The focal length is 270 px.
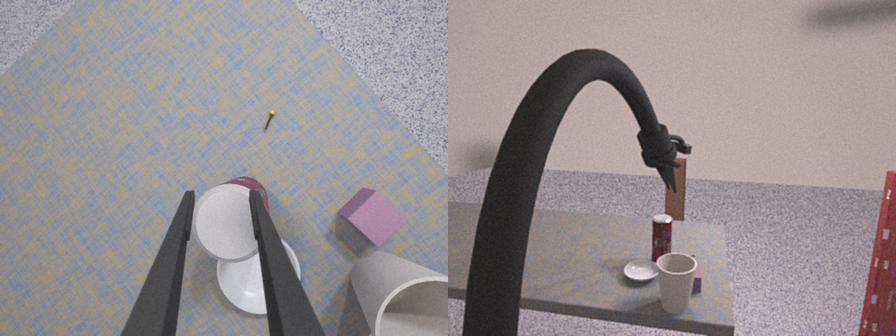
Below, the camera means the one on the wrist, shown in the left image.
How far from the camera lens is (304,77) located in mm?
295

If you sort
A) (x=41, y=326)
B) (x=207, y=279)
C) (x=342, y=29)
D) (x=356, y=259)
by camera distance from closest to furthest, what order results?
(x=356, y=259), (x=207, y=279), (x=41, y=326), (x=342, y=29)

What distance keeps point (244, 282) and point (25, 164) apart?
31.8 centimetres

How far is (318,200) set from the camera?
0.965 feet

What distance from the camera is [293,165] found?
0.298 metres

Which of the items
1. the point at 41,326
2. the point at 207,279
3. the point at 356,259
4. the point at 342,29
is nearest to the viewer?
the point at 356,259

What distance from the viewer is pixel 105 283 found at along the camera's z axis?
0.333 meters

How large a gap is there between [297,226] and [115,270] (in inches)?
9.04

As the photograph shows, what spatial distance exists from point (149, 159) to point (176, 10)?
0.592 feet

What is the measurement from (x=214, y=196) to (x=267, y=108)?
163 millimetres

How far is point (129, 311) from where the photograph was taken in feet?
1.078

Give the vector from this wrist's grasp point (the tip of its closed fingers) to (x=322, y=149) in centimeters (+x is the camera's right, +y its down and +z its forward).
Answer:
(10.9, -3.1, 18.9)

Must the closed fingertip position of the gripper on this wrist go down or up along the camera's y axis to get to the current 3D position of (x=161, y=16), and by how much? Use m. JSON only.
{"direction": "up", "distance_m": 0.193}

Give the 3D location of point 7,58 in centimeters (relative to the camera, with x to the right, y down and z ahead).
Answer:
(-97.5, -49.3, 119.5)

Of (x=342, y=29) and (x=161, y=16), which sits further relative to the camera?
(x=342, y=29)

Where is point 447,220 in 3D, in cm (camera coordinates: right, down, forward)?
(23.1, 5.4, 27.5)

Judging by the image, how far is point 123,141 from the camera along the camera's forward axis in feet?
1.077

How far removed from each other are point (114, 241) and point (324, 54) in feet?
1.085

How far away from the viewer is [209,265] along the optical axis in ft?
1.028

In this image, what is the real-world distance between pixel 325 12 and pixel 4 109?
105.0 centimetres

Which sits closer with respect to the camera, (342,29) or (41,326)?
(41,326)

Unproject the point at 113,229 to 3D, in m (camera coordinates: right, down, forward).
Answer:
(-0.138, 0.076, 0.331)

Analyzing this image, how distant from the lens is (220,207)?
0.573 feet

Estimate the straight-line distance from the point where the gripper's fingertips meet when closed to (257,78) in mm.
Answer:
232

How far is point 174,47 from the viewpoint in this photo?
0.318 metres

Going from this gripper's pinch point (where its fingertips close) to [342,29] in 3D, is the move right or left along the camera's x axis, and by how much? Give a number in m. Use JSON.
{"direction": "right", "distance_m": 0.439}
